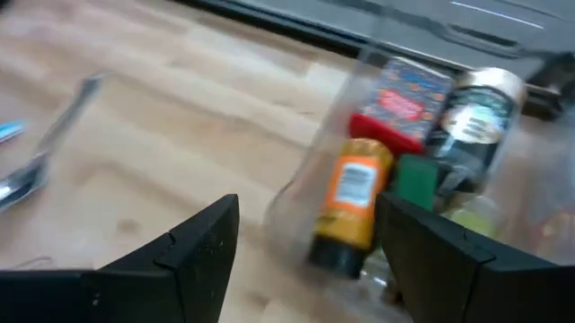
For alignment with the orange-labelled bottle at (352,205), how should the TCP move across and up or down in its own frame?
4.1 cm to the right, 5.7 cm down
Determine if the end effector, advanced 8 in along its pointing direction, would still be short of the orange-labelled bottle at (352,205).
No
